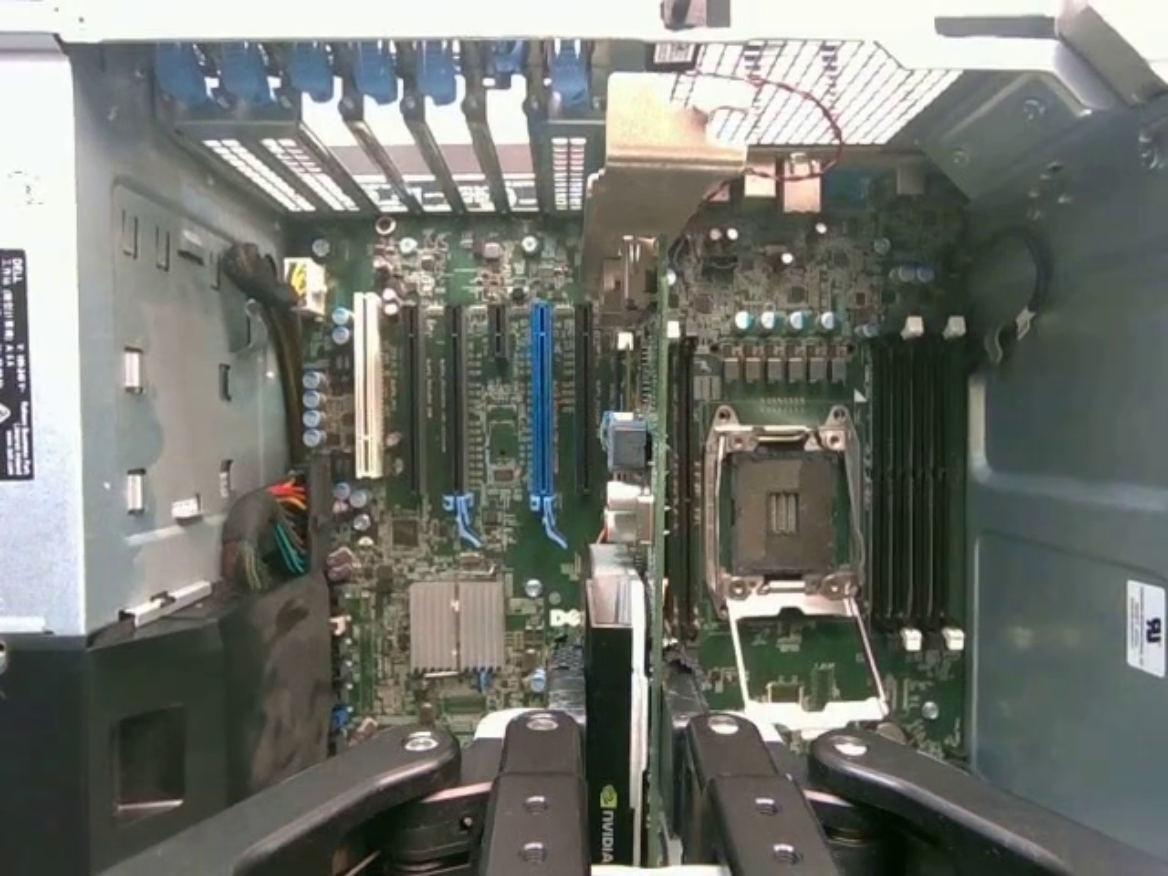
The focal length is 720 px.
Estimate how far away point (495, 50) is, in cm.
22.6
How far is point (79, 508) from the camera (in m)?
0.201
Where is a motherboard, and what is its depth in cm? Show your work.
Position in the image: (497, 406)
Opposite edges: (331, 465), (962, 465)
Size in the image = 962 - 331 = 631 px
True size: about 30.6 cm
Depth = focal length * true size / size in the image = 720 * 30.6 / 631 = 34.9 cm
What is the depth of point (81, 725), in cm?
20.0
